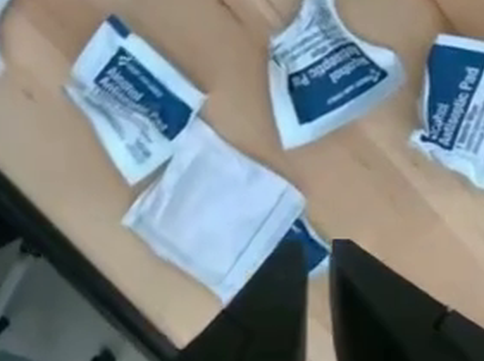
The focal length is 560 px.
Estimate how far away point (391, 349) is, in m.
0.07
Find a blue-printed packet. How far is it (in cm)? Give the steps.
Position in the image: (130, 90)
Edges: (80, 58), (174, 146)
Size in the image = sqrt((174 - 80)**2 + (146 - 58)**2) = 129 px
Physical size ~ 4.8 cm
Depth = focal length * physical size / size in the image = 560 * 4.8 / 129 = 20.8 cm
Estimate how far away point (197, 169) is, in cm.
21.3
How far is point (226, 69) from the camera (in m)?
0.20
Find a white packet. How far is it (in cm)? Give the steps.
Position in the image: (336, 74)
Edges: (279, 33), (356, 119)
Size in the image = sqrt((356 - 279)**2 + (119 - 33)**2) = 115 px
Physical size ~ 3.9 cm
Depth = focal length * physical size / size in the image = 560 * 3.9 / 115 = 19.0 cm
